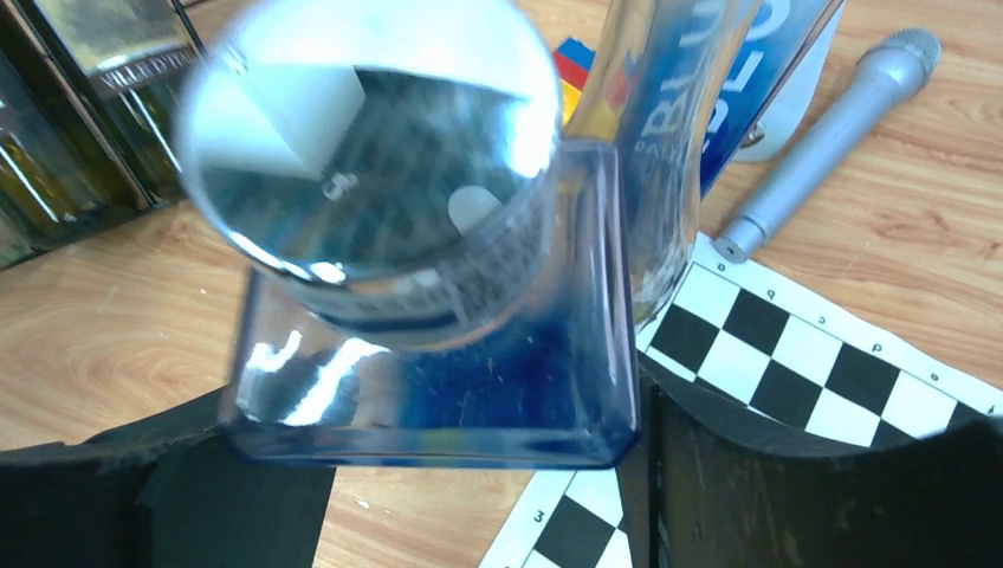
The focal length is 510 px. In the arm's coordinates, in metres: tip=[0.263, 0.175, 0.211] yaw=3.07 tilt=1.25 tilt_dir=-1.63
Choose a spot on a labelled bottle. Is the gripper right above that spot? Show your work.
Labelled bottle: pixel (68, 195)
Going straight down, the gripper lands at: (499, 417)
Error right in the image ≈ -0.280 m
Error up in the image ≈ 0.133 m
Image right, in the arm's axes = (cos(yaw), sin(yaw)) = (cos(3.07), sin(3.07)) = (-0.997, 0.072)
Image up, in the arm's axes = (-sin(yaw), cos(yaw)) = (-0.072, -0.997)
Move = error right × image right + error up × image up = -0.280 × (-0.997, 0.072) + 0.133 × (-0.072, -0.997) = (0.270, -0.153) m
Target = tip + move = (0.263, 0.175) + (0.270, -0.153) = (0.533, 0.022) m
Distance to move = √(0.270² + (-0.153)²) = 0.310 m
Lined up (within 0.02 m)? 0.310 ≥ 0.02, so no
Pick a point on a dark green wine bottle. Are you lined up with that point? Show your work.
Dark green wine bottle: pixel (116, 42)
Going straight down, the gripper lands at: (499, 417)
Error right in the image ≈ -0.225 m
Error up in the image ≈ 0.205 m
Image right, in the arm's axes = (cos(yaw), sin(yaw)) = (cos(3.07), sin(3.07)) = (-0.997, 0.072)
Image up, in the arm's axes = (-sin(yaw), cos(yaw)) = (-0.072, -0.997)
Move = error right × image right + error up × image up = -0.225 × (-0.997, 0.072) + 0.205 × (-0.072, -0.997) = (0.210, -0.221) m
Target = tip + move = (0.263, 0.175) + (0.210, -0.221) = (0.473, -0.046) m
Distance to move = √(0.210² + (-0.221)²) = 0.305 m
Lined up (within 0.02 m)? 0.305 ≥ 0.02, so no
